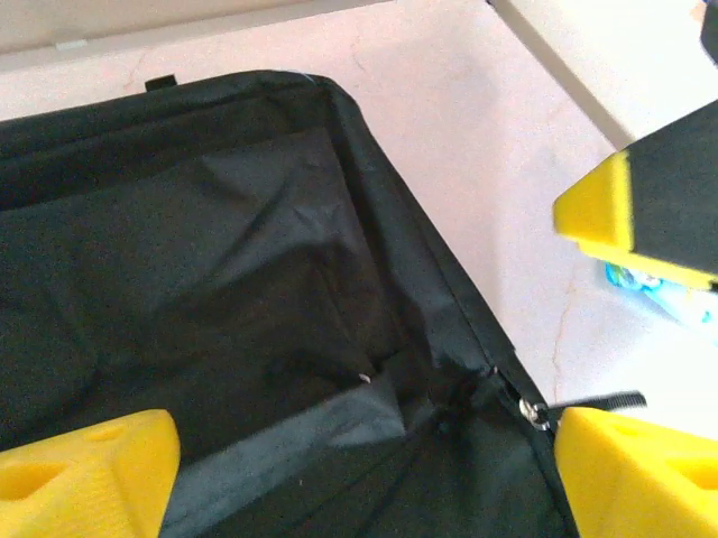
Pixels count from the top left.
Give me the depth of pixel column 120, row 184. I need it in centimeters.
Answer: 23.2cm
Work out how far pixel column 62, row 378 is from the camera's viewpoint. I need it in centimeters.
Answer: 19.0cm
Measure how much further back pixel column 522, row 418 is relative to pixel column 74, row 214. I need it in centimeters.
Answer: 3.7cm
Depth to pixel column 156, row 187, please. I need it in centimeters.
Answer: 23.1cm
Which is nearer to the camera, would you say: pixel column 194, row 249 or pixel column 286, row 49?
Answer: pixel column 194, row 249
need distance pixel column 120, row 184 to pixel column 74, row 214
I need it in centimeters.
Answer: 2.7cm
